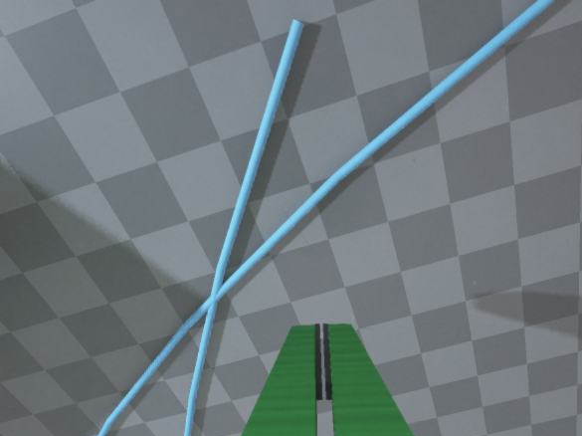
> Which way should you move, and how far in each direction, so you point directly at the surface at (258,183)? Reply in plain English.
Depth aside, aligning with the surface at (258,183) needs a move of 20 mm left and 33 mm up.
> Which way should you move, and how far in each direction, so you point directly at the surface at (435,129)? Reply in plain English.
Depth aside, aligning with the surface at (435,129) needs a move of 36 mm right and 50 mm up.
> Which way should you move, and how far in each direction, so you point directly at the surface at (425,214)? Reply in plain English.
Depth aside, aligning with the surface at (425,214) needs a move of 37 mm right and 21 mm up.
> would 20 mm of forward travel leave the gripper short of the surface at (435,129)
yes
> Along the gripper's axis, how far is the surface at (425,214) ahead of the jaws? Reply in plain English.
For the fingertips to be even with the surface at (425,214), the arm must advance 34 mm.
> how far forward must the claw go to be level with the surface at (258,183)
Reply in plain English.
The forward offset of the surface at (258,183) from the gripper's fingertips along the gripper's axis is 33 mm.
